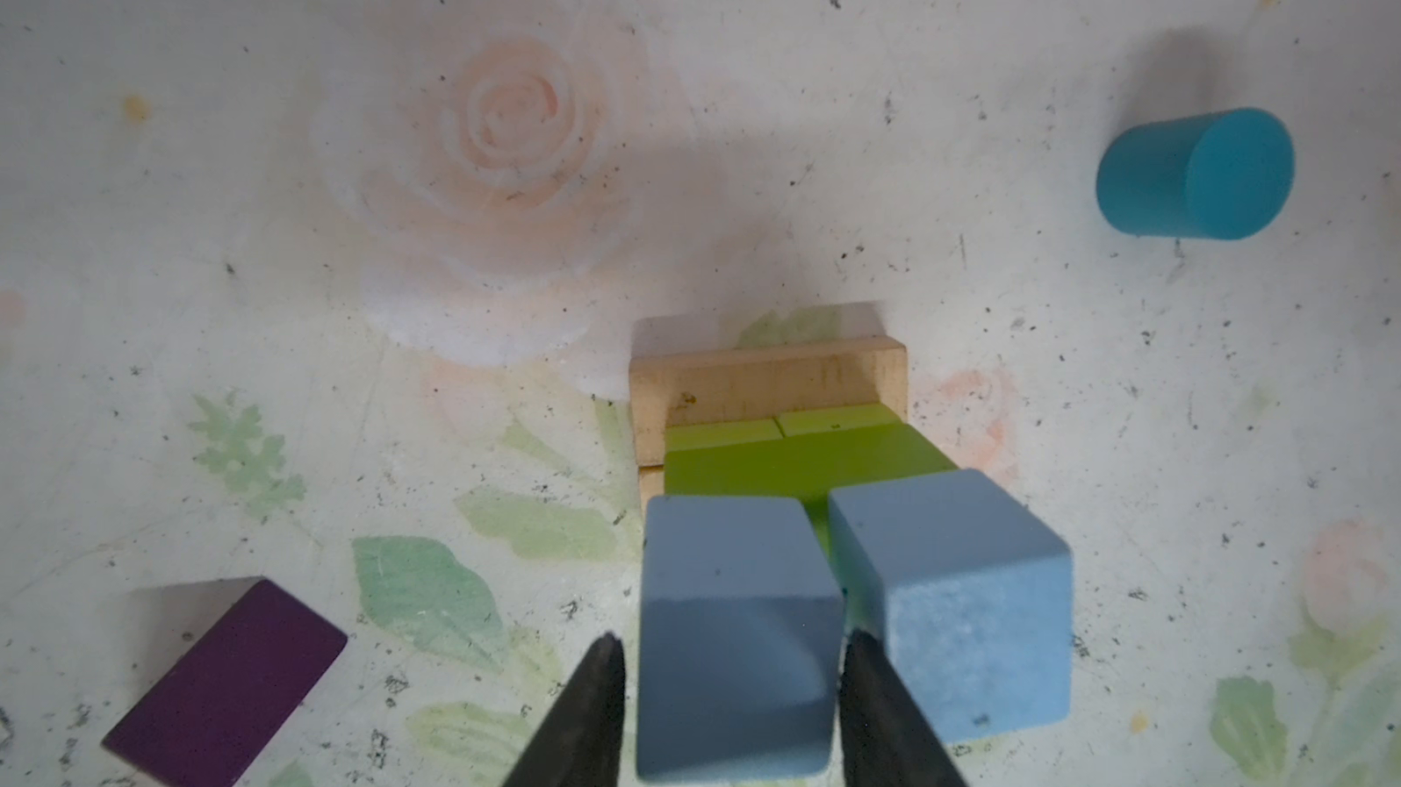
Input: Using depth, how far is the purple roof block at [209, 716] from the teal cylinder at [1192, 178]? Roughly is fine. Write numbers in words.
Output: twenty-seven centimetres
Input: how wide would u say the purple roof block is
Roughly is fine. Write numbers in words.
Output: three centimetres
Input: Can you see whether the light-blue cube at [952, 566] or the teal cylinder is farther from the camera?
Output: the teal cylinder
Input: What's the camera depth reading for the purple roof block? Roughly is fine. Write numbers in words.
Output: fifteen centimetres
